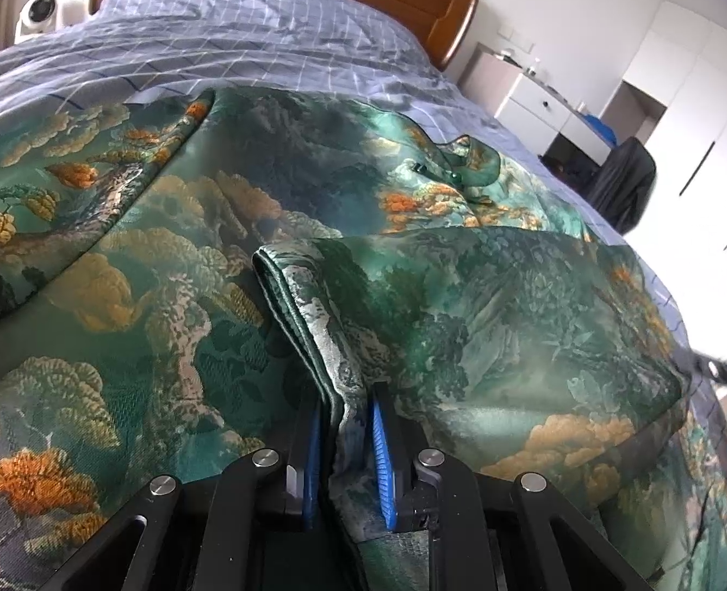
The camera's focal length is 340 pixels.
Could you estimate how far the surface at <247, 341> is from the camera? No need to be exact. 94 mm
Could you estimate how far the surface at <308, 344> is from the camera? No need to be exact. 96 mm
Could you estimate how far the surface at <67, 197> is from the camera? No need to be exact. 86 mm
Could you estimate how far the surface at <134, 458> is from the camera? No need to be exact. 61 mm
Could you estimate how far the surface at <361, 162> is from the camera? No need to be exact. 196 mm
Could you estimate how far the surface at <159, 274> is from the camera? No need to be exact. 92 mm
